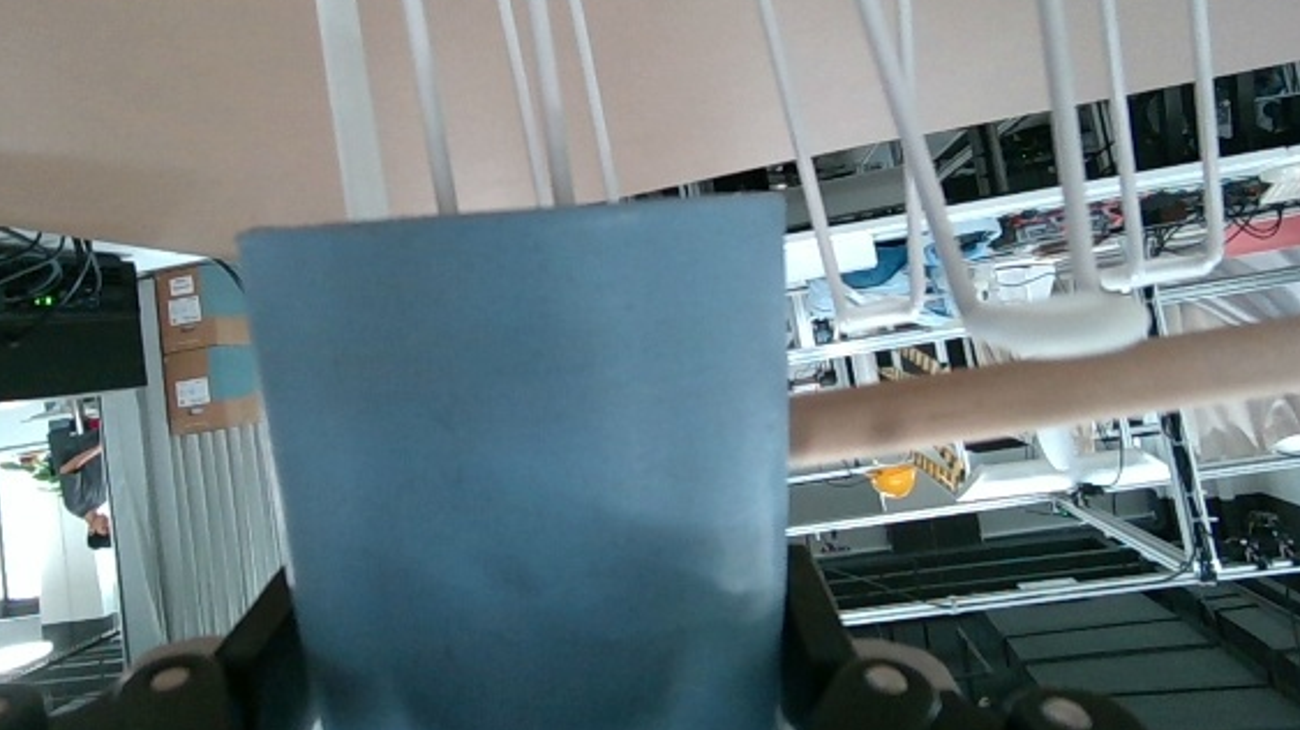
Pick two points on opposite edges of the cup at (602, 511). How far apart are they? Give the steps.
True span ≈ 6.5 cm
Opposite edges: (290, 529), (785, 502)
Span in the image = √((785 - 290)² + (529 - 502)²) = 496 px
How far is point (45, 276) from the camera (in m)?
0.699
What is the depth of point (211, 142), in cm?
49.2
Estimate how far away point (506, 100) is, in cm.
50.8
